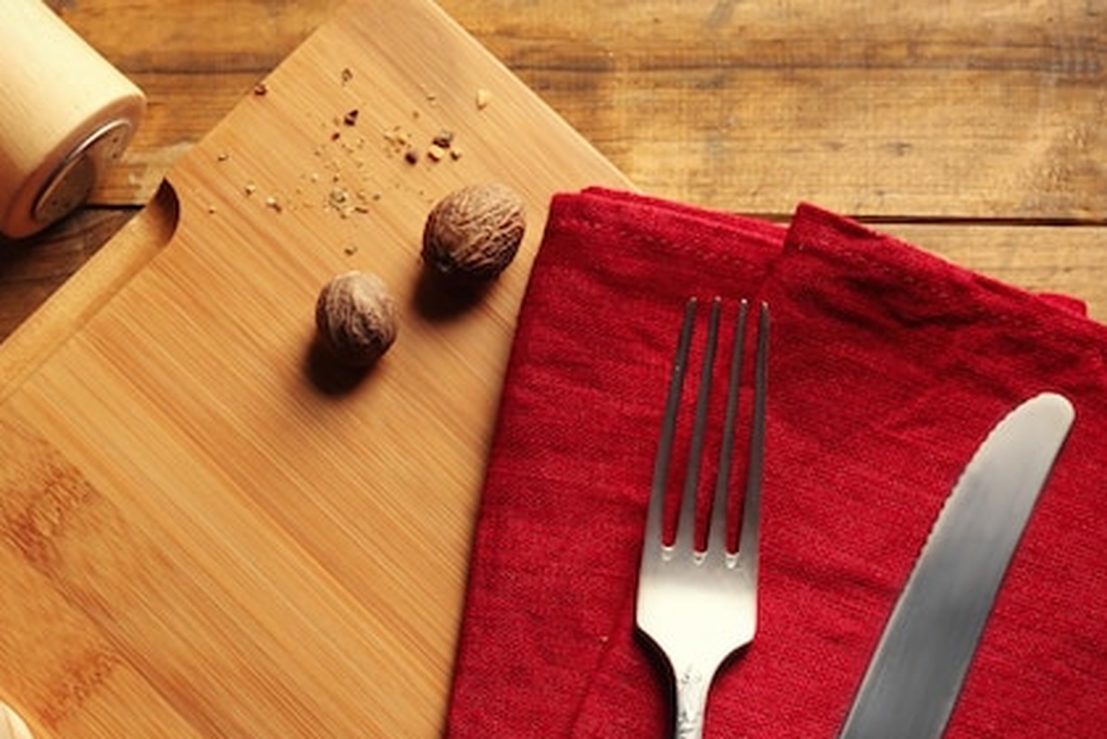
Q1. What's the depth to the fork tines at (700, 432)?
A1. 513mm

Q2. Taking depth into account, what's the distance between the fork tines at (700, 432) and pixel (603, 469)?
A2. 21mm

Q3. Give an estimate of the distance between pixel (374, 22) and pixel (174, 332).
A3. 80mm

